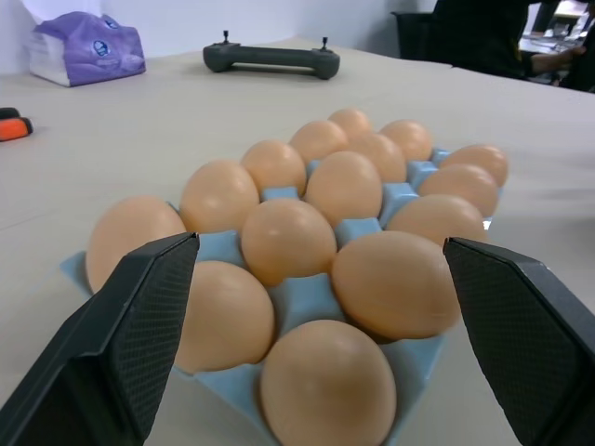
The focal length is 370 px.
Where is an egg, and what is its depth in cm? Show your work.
Location: (327, 380)
Opposite edges: (260, 383), (394, 383)
Span in pixels = 394 − 260 = 134 px
True span ≈ 4.0 cm
Distance from the camera = focal length × true span / span in pixels = 370 × 4.0 / 134 = 11.0 cm
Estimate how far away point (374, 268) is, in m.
0.134
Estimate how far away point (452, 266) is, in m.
0.099
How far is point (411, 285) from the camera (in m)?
0.128
